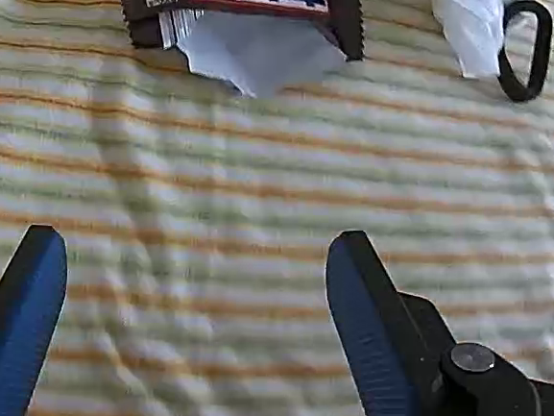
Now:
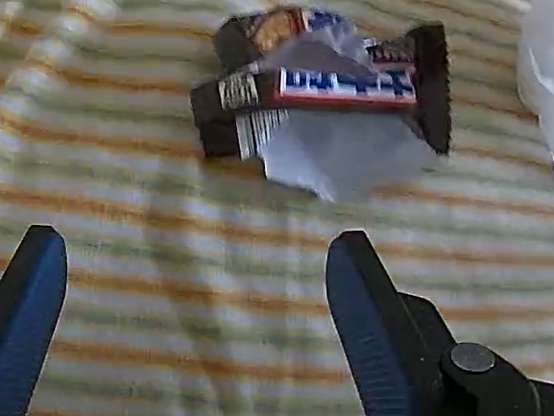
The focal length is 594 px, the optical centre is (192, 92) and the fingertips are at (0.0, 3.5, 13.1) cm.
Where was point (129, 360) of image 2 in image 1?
[73, 230]
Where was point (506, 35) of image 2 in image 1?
out of view
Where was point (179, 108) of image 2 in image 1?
[117, 19]
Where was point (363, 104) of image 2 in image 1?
[274, 8]
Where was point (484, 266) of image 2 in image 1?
[402, 161]
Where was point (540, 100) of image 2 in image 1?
[443, 9]
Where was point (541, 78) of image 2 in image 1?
out of view
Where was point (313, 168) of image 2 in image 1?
[235, 67]
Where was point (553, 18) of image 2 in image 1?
out of view
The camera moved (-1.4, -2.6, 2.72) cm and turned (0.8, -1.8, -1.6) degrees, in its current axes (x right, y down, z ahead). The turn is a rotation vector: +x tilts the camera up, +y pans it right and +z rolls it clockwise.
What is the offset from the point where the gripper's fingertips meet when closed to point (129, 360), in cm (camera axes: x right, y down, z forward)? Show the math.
Same point in image 1: (73, 230)
Lens distortion: too large to triangulate
Depth ≈ 13.6 cm
Right of the camera ≈ -1.6 cm
Down from the camera ≈ 6.7 cm
Offset = (right, down, depth) - fingertips = (-1.6, 6.7, 13.6) - (0.0, 3.5, 13.1) = (-1.6, 3.2, 0.5) cm
Between the fingers? no
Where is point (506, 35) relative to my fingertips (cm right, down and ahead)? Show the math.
Same point in image 1: out of view, so can't triangulate
Depth ≈ 20.6 cm
Right of the camera ≈ 12.2 cm
Down from the camera ≈ -2.2 cm
Offset = (right, down, depth) - fingertips = (12.2, -2.2, 20.6) - (0.0, 3.5, 13.1) = (12.2, -5.7, 7.5) cm
Between the fingers? no
